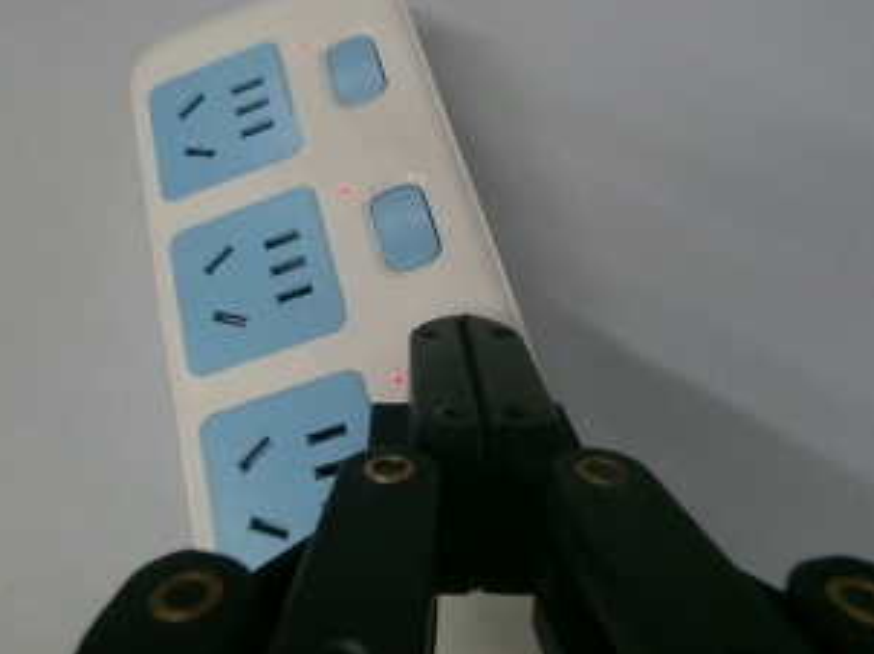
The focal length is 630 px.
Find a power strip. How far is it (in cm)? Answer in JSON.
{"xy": [316, 227], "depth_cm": 12.9}
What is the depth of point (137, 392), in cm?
15.8
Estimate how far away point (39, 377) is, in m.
0.167
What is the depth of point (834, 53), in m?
0.147
